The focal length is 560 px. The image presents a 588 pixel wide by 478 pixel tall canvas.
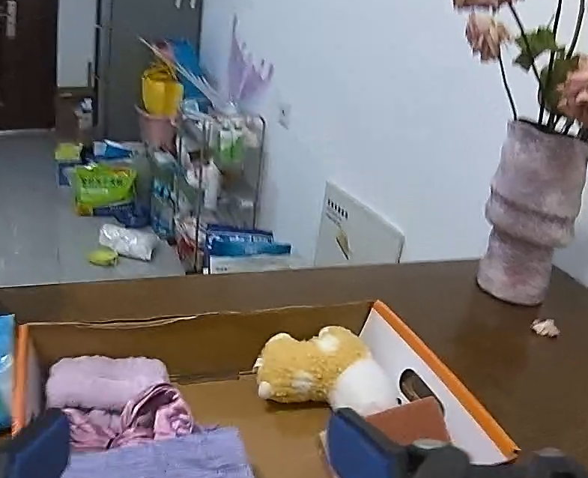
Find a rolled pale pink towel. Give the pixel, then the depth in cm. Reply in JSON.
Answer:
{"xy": [103, 380], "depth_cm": 40.2}

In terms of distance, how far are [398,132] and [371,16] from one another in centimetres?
34.7

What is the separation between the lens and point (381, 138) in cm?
145.9

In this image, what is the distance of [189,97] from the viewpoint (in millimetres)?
2521

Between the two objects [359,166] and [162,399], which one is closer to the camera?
[162,399]

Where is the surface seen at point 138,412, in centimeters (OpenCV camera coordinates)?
(-10.8, 12.2, 37.0)

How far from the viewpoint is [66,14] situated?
404.2 centimetres

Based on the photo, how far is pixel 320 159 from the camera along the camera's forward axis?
69.28 inches

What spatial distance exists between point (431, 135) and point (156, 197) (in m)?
1.669

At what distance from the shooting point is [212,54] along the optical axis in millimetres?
2698

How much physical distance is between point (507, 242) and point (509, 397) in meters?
0.258

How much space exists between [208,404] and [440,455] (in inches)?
15.19

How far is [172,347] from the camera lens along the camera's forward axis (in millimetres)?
466

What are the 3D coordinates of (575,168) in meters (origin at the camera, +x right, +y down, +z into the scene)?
(0.368, -0.095, 0.656)

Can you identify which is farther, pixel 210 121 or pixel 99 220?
pixel 99 220

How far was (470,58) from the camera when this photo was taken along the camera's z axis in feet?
3.676

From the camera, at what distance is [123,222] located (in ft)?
8.765

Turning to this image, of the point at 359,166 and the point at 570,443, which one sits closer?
the point at 570,443
